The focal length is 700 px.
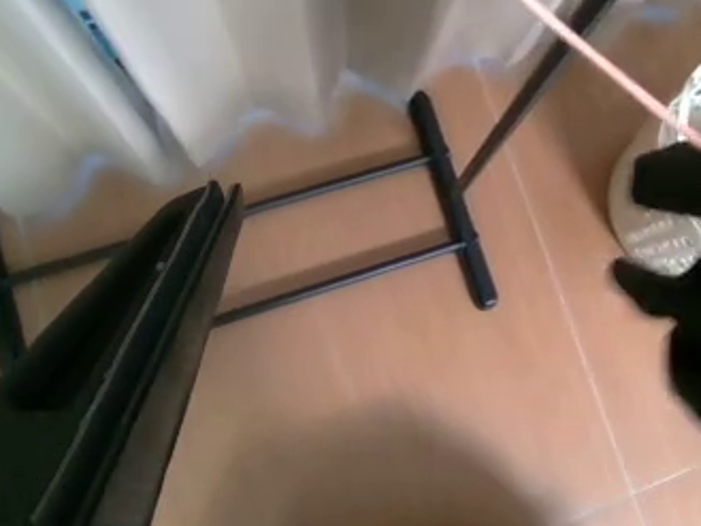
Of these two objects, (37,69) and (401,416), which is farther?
(401,416)

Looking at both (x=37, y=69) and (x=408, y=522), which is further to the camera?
(x=408, y=522)

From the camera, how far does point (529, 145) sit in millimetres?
1279

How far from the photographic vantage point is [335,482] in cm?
117.5

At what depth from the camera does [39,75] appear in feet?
2.848

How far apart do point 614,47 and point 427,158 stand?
46.7 cm

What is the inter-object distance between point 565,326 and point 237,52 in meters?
0.719

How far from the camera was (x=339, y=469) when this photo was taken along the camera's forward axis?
3.866 ft

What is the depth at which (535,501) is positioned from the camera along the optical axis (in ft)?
3.862

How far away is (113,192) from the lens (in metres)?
1.243

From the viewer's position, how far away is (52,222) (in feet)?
4.038

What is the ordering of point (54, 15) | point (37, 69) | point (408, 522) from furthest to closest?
point (408, 522), point (37, 69), point (54, 15)

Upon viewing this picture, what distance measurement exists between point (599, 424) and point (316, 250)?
23.07 inches

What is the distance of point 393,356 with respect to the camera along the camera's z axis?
3.964ft

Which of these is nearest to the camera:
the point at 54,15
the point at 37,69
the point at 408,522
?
the point at 54,15

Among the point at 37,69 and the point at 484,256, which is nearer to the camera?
the point at 37,69

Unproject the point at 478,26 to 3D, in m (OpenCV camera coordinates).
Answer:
(0.218, -0.405, 1.162)

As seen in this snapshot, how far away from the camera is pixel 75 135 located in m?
1.102

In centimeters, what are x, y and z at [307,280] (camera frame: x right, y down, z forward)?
(-7.0, 2.9, 122.4)

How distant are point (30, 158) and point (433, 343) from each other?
69.2 centimetres

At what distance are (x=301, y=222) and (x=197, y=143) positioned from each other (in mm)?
227

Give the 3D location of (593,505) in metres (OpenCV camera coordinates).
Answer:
(0.419, 0.421, 1.178)

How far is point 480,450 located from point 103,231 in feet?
2.420
